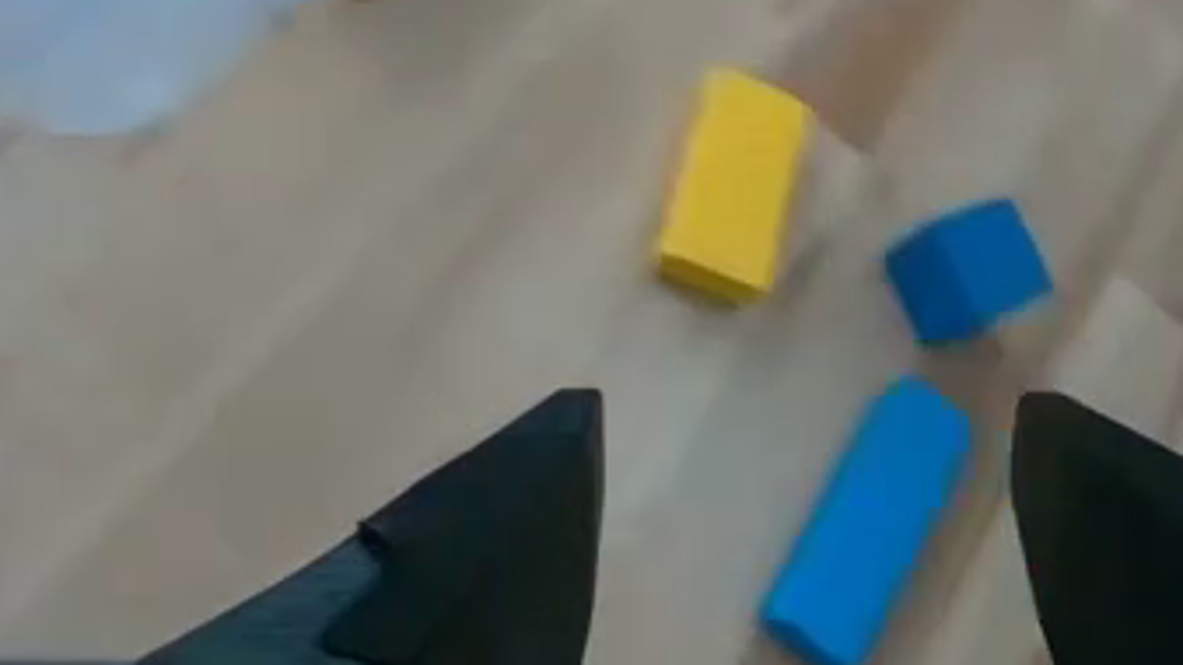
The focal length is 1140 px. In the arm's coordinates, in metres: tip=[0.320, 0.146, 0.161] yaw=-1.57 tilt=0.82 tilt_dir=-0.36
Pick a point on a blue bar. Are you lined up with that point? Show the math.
Blue bar: pixel (866, 519)
Where the gripper would land, going straight down: (497, 617)
Offset right in the image ~ 0.089 m
Offset up in the image ~ 0.026 m
Image right, in the arm's axes = (cos(yaw), sin(yaw)) = (cos(-1.57), sin(-1.57)) = (0.001, -1.000)
Image up, in the arm's axes = (-sin(yaw), cos(yaw)) = (1.000, 0.001)
Move = offset right * image right + offset up * image up = 0.089 * (0.001, -1.000) + 0.026 * (1.000, 0.001) = (0.026, -0.089) m
Target = tip + move = (0.320, 0.146) + (0.026, -0.089) = (0.346, 0.057) m
Distance to move = sqrt(0.026**2 + (-0.089)**2) = 0.093 m
Lined up (within 0.02 m)? 0.093 >= 0.02, so no
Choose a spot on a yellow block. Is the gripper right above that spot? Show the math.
Yellow block: pixel (733, 183)
Where the gripper would land, going straight down: (497, 617)
Offset right in the image ~ 0.052 m
Offset up in the image ~ 0.113 m
Image right, in the arm's axes = (cos(yaw), sin(yaw)) = (cos(-1.57), sin(-1.57)) = (0.001, -1.000)
Image up, in the arm's axes = (-sin(yaw), cos(yaw)) = (1.000, 0.001)
Move = offset right * image right + offset up * image up = 0.052 * (0.001, -1.000) + 0.113 * (1.000, 0.001) = (0.113, -0.052) m
Target = tip + move = (0.320, 0.146) + (0.113, -0.052) = (0.433, 0.094) m
Distance to move = sqrt(0.113**2 + (-0.052)**2) = 0.124 m
Lined up (within 0.02 m)? 0.124 >= 0.02, so no
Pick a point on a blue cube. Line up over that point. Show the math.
Blue cube: pixel (967, 267)
Where the gripper would land, going straight down: (497, 617)
Offset right in the image ~ 0.115 m
Offset up in the image ~ 0.093 m
Image right, in the arm's axes = (cos(yaw), sin(yaw)) = (cos(-1.57), sin(-1.57)) = (0.001, -1.000)
Image up, in the arm's axes = (-sin(yaw), cos(yaw)) = (1.000, 0.001)
Move = offset right * image right + offset up * image up = 0.115 * (0.001, -1.000) + 0.093 * (1.000, 0.001) = (0.093, -0.115) m
Target = tip + move = (0.320, 0.146) + (0.093, -0.115) = (0.413, 0.031) m
Distance to move = sqrt(0.093**2 + (-0.115)**2) = 0.148 m
Already lined up (within 0.02 m)? 0.148 >= 0.02, so no
